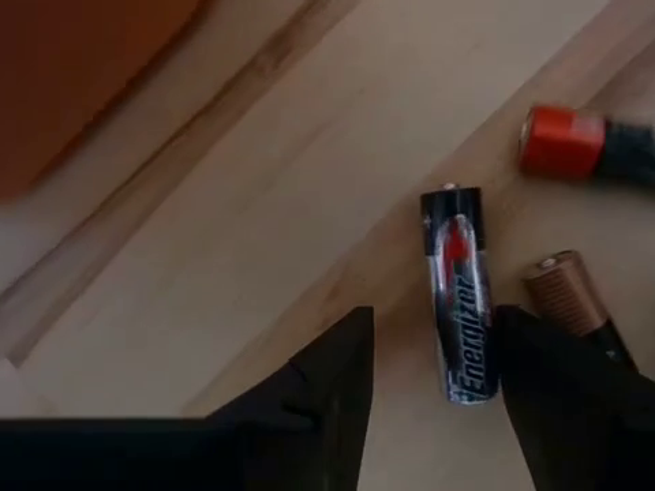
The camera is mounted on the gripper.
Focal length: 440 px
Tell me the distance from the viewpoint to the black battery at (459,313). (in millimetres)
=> roughly 102 mm
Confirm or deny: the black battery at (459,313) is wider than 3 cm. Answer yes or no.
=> no
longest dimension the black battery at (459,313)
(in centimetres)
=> roughly 5.1 cm
